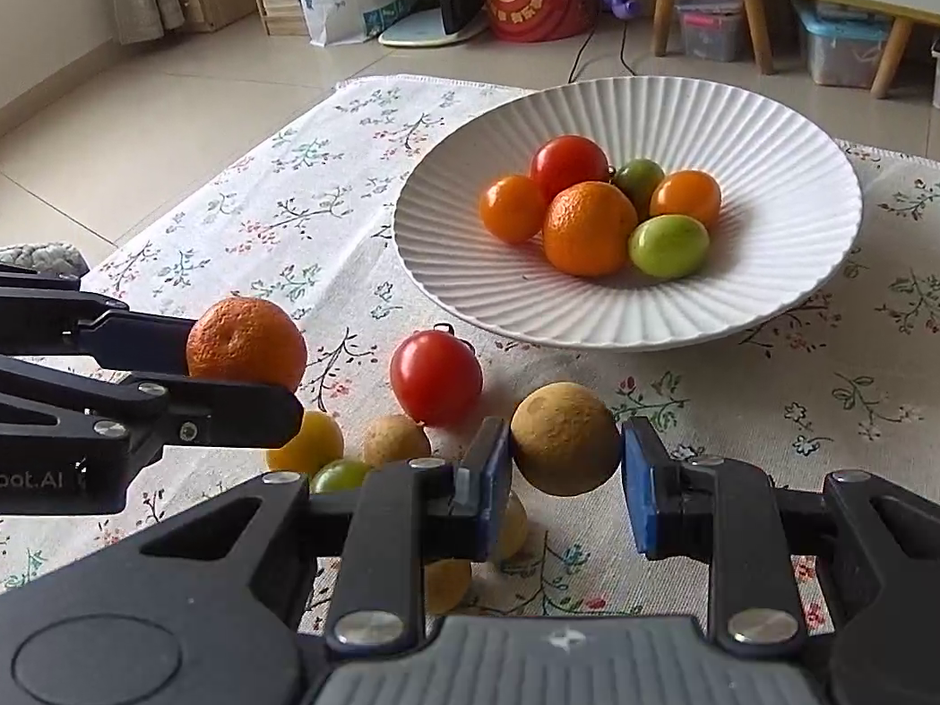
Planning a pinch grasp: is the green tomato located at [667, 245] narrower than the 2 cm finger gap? nope
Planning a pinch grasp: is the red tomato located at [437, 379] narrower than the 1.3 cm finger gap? nope
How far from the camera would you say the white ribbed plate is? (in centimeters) The depth is 27.9 cm.
